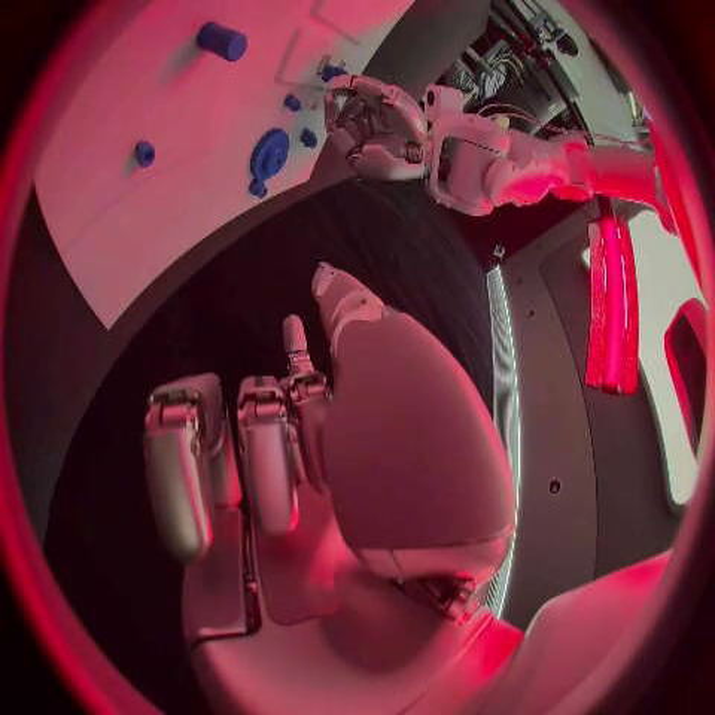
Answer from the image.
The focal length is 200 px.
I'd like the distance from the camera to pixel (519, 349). 4.7 feet
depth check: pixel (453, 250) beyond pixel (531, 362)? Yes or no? Yes
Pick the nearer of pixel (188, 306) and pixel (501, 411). Pixel (188, 306)
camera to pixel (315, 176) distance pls 1.2 feet
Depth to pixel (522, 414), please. 3.8 feet
